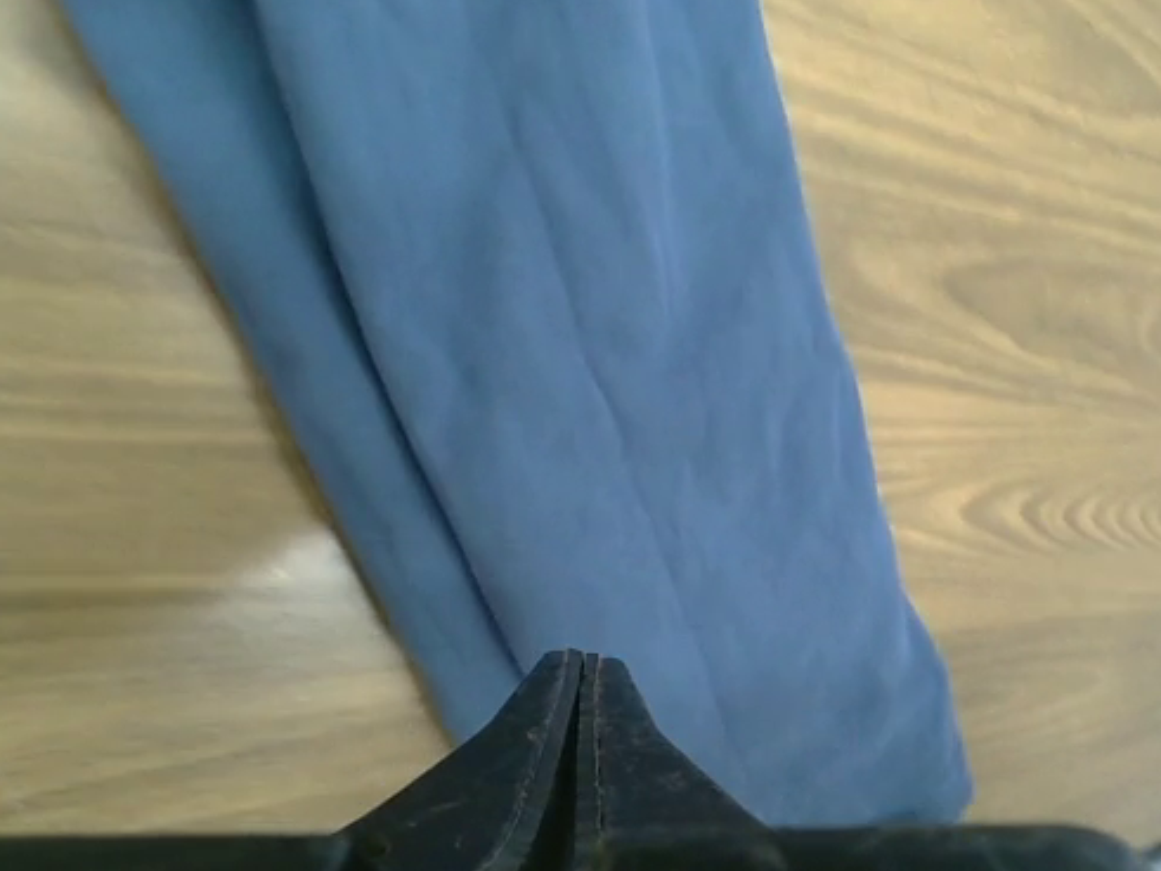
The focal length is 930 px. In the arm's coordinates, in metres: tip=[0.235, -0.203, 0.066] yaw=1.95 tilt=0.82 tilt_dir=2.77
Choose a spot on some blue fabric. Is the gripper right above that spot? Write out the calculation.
Blue fabric: pixel (500, 221)
Going straight down, the gripper lands at: (445, 589)
Error right in the image ~ 0.013 m
Error up in the image ~ 0.070 m
Image right, in the arm's axes = (cos(yaw), sin(yaw)) = (cos(1.95), sin(1.95)) = (-0.370, 0.929)
Image up, in the arm's axes = (-sin(yaw), cos(yaw)) = (-0.929, -0.370)
Move = error right * image right + error up * image up = 0.013 * (-0.370, 0.929) + 0.070 * (-0.929, -0.370) = (-0.070, -0.014) m
New position = tip + move = (0.235, -0.203) + (-0.070, -0.014) = (0.165, -0.217) m
Distance to move = sqrt((-0.070)**2 + (-0.014)**2) = 0.071 m
Lined up (within 0.02 m)? 0.071 >= 0.02, so no
